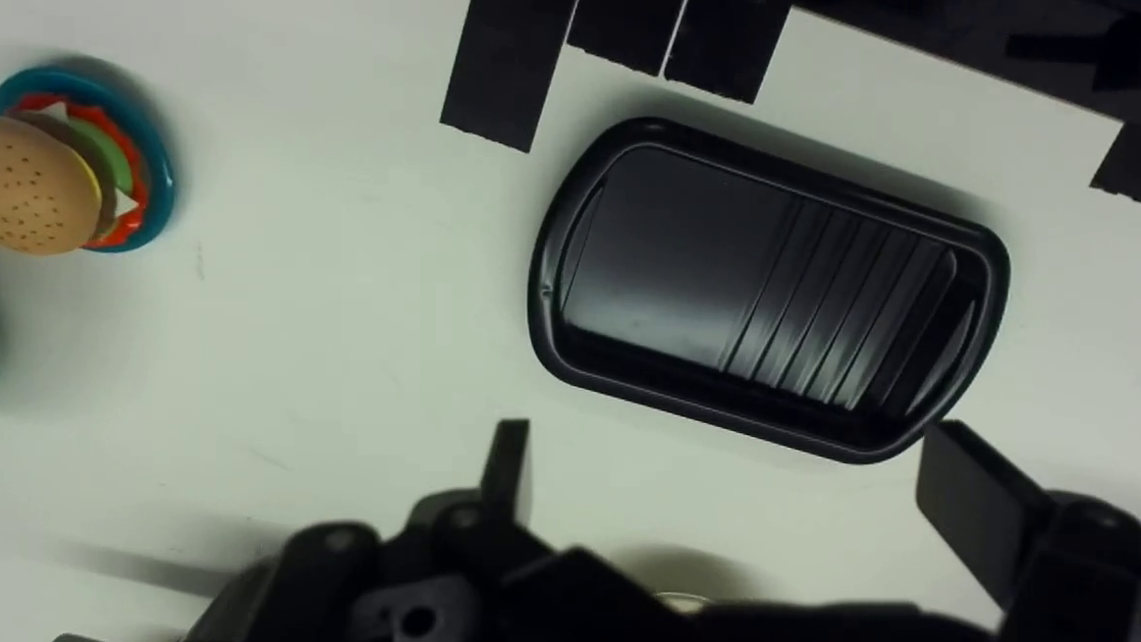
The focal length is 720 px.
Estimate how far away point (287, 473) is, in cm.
48.4
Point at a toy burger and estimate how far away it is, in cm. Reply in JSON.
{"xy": [37, 186], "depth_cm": 34.8}
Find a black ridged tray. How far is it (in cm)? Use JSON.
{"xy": [763, 294], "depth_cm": 41.7}
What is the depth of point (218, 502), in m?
0.495
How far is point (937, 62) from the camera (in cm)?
37.1
